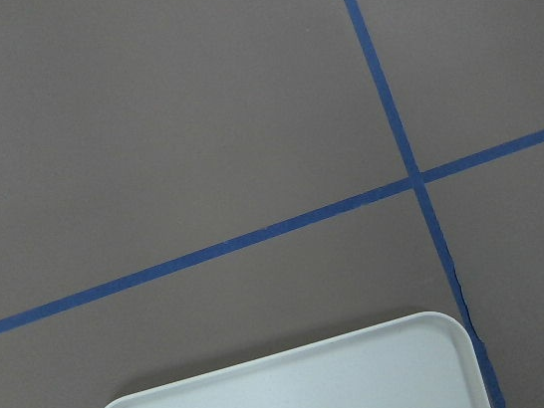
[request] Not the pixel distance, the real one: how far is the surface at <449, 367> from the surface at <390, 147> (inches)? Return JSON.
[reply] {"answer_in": 7.3}
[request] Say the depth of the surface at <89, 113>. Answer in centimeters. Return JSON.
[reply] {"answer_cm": 39.0}
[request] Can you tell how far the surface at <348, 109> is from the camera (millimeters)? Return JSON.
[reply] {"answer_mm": 391}
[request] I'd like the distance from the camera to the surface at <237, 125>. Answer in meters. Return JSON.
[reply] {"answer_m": 0.390}
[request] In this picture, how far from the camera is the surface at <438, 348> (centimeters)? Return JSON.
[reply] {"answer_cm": 37.0}
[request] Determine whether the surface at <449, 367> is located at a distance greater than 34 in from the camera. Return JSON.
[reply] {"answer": false}
